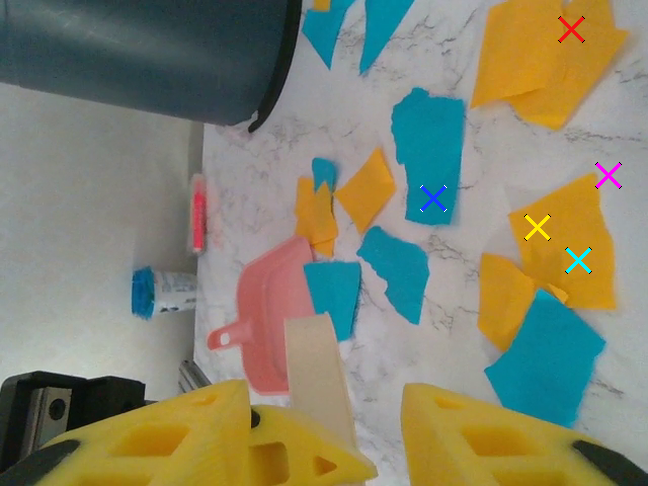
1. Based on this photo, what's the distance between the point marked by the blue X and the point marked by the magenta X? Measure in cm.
~9.7 centimetres.
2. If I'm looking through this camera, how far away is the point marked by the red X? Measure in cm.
~18.2 centimetres.
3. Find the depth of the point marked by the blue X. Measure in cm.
~25.0 centimetres.
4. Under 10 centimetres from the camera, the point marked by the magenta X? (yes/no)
No.
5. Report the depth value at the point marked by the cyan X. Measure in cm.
~17.7 centimetres.
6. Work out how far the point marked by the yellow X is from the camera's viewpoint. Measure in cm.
~19.4 centimetres.
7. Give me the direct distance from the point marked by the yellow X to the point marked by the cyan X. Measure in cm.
~2.5 centimetres.
